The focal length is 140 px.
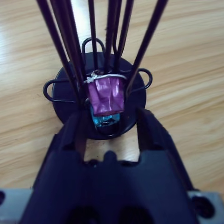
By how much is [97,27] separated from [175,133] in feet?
0.58

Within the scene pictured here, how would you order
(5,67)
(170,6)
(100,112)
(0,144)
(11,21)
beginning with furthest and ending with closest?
(170,6) > (11,21) > (5,67) > (0,144) > (100,112)

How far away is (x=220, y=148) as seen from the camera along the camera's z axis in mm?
166

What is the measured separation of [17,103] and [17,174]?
79 mm

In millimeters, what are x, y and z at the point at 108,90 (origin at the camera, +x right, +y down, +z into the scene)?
(-2, -15, 98)

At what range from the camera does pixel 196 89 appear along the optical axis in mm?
187

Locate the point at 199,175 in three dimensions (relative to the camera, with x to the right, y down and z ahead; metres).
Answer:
(0.099, 0.072, 0.155)

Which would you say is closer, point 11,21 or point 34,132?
point 34,132

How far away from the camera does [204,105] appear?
0.18 m

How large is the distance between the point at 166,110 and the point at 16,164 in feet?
0.59

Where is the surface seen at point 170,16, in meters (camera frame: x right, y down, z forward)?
(0.090, -0.148, 0.221)

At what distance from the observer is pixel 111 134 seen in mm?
151

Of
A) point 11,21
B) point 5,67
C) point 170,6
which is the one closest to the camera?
point 5,67

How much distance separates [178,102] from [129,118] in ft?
0.23

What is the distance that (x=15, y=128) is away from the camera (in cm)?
15.1

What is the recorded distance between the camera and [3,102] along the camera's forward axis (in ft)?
0.52

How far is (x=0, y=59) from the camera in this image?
173 millimetres

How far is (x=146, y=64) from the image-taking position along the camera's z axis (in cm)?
19.2

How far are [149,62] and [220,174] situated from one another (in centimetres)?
16.2

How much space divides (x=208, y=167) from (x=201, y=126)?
0.161 ft

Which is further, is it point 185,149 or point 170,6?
point 170,6

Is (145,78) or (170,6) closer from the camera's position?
(145,78)

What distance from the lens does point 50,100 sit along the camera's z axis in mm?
150
